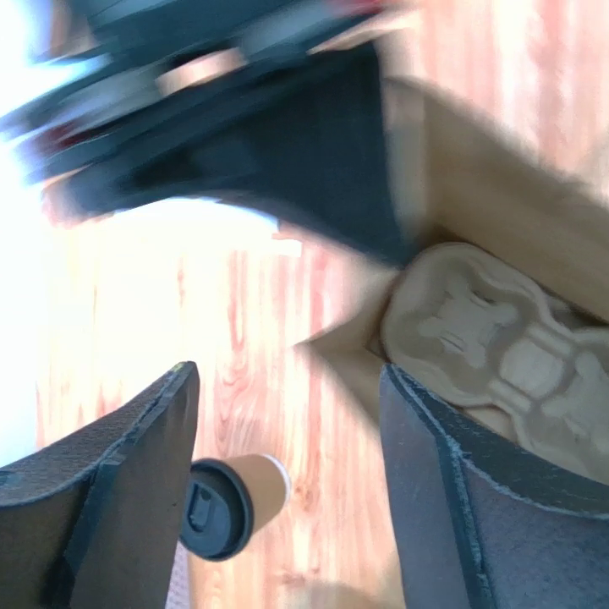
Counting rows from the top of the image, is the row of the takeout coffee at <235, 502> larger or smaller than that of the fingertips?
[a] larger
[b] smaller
[a]
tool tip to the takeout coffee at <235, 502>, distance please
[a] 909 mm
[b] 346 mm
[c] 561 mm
[b]
